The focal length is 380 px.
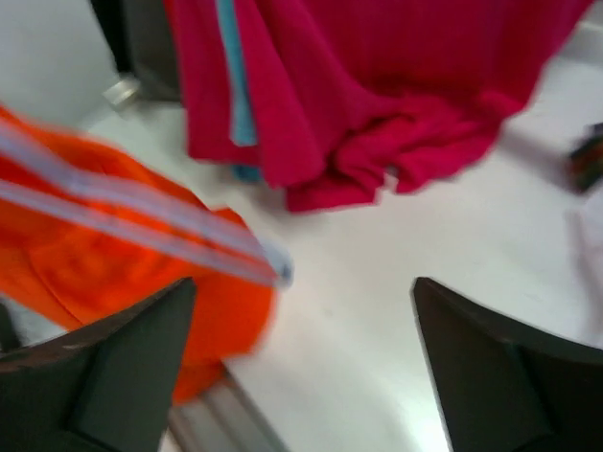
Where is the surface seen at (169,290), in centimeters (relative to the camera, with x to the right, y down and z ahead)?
(-4.5, 2.2, 12.8)

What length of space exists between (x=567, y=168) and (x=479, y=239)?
0.144 meters

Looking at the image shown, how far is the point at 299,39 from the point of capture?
28.0 centimetres

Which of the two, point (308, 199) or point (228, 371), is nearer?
point (228, 371)

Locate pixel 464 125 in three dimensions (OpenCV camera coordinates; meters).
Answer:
(0.205, -0.126, 0.469)

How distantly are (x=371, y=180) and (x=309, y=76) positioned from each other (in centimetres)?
18.0

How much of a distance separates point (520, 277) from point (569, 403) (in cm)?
36.9

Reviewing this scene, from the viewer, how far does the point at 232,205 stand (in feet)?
1.677

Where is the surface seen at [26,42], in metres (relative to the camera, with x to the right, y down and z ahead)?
(-0.481, -0.321, 0.663)

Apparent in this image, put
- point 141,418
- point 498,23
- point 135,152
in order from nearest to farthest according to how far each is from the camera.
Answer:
point 141,418
point 498,23
point 135,152

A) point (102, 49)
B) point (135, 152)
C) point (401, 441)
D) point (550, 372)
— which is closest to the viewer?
point (550, 372)

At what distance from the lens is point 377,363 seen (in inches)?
14.52

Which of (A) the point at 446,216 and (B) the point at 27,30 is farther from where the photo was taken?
(B) the point at 27,30

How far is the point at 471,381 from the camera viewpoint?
0.319 ft

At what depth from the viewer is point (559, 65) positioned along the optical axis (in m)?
0.523

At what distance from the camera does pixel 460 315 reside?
0.103 m

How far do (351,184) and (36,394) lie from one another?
41.9cm

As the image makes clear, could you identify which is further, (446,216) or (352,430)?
(446,216)

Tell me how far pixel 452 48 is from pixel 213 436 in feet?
1.541

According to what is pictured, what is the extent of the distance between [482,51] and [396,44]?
12.3cm

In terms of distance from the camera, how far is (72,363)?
73 millimetres

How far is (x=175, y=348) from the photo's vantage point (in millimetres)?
127

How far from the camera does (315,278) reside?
431 millimetres
